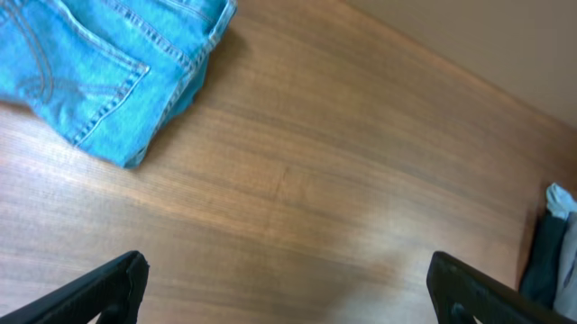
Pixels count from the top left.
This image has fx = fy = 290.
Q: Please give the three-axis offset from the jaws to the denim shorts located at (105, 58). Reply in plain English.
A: Measured from the fingertips in the gripper frame, the denim shorts lie 0.19 metres left, 0.04 metres up and 0.24 metres forward.
